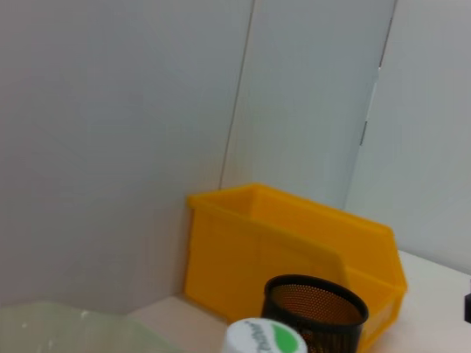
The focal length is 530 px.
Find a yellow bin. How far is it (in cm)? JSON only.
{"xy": [256, 233], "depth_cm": 52.7}
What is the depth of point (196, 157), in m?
0.572
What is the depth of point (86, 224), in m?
0.470
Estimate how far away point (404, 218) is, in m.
0.920
